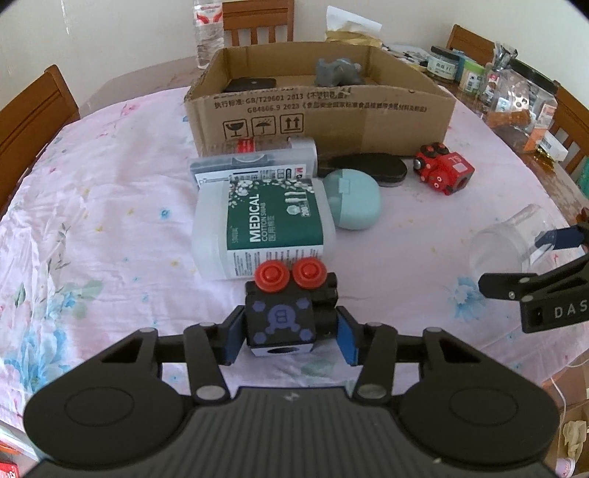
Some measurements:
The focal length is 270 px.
[request] How long would a straight line from the spot at x=278, y=206 to the spot at x=406, y=88 be? Give it in cm. Roughly is fine. Spell it out.
[reply] Twenty-seven centimetres
[request] Which one is closer to the lens, the spot at x=407, y=45 or the spot at x=412, y=171, in this image?
[reply] The spot at x=412, y=171
[request] Tell me the distance from the camera to the spot at x=401, y=270. Give it in cm. Roughly is fine. Spell it out.
[reply] Eighteen centimetres
[request] the depth at the spot at x=278, y=206? Give it in cm. Roughly is fine. Spell it out.
[reply] Sixteen centimetres
[request] Give me the depth of the spot at x=474, y=204. Give it in cm. Roughly is fine. Spell it out.
[reply] Twenty-three centimetres
